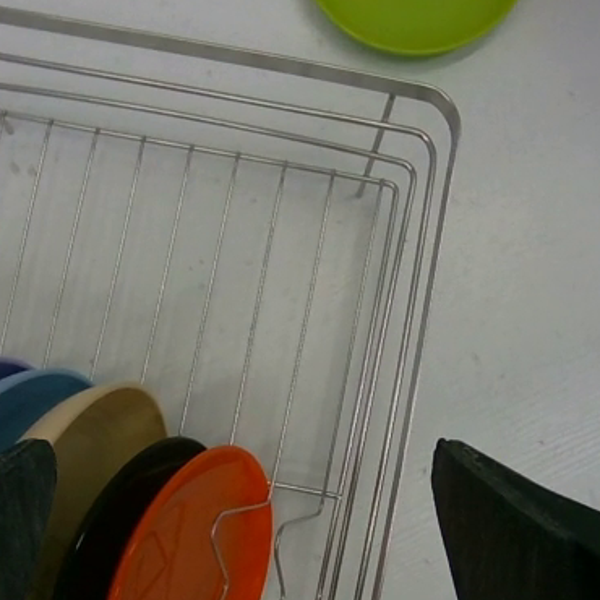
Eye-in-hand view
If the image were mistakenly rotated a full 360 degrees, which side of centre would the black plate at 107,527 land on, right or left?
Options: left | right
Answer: left
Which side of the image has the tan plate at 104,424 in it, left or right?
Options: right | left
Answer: left
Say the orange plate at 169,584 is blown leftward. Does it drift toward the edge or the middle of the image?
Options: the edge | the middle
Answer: the edge
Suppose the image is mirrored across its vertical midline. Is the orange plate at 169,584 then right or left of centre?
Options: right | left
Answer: right
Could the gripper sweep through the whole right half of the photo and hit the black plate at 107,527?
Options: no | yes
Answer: no
